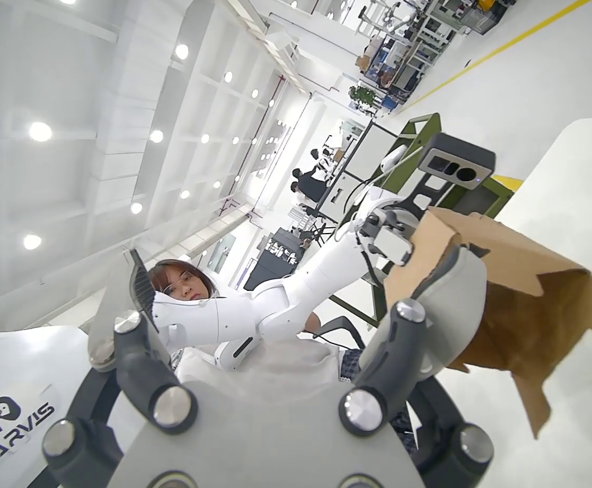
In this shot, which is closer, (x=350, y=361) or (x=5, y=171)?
(x=350, y=361)

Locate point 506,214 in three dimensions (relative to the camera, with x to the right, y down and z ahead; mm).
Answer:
(404, -56, 488)

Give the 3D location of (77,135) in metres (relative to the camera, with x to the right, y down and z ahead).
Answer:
(-2.990, -1.479, 3.048)

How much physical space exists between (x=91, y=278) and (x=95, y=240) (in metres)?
0.81

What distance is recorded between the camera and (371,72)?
13.139 feet

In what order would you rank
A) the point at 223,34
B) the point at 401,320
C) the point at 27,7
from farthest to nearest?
the point at 223,34 > the point at 27,7 > the point at 401,320

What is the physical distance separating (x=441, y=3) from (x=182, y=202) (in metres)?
5.40

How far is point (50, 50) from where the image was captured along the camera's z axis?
2.34 meters

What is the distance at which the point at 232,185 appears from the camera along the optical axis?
664.7cm

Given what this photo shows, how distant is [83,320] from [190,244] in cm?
253.1

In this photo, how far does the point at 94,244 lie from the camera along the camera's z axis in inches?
159.26

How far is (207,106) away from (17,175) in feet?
10.44

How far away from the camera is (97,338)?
75 millimetres

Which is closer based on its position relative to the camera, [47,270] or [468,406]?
[468,406]

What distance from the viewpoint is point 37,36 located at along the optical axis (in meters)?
2.17

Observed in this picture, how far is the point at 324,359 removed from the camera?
81.3 centimetres

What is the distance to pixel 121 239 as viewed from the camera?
4492 millimetres

